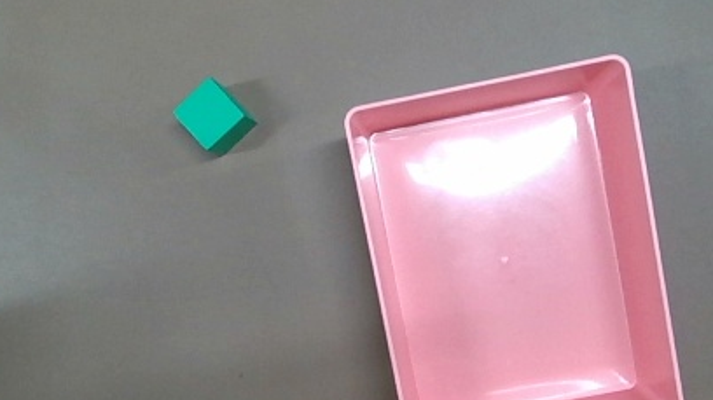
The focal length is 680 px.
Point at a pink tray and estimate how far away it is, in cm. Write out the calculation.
Pixel: (505, 200)
Endpoints: (379, 290), (656, 238)
Apparent span = √((656 − 379)² + (290 − 238)²) = 282 px
Physical span ≈ 25.3 cm
Depth = focal length × physical span / apparent span = 680 × 25.3 / 282 = 61.0 cm
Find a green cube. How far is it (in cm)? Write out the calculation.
Pixel: (210, 114)
Endpoints: (190, 93), (236, 141)
Apparent span = √((236 − 190)² + (141 − 93)²) = 66 px
Physical span ≈ 5.9 cm
Depth = focal length × physical span / apparent span = 680 × 5.9 / 66 = 60.8 cm
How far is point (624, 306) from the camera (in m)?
0.668
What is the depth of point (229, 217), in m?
0.678
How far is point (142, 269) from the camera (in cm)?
68.7
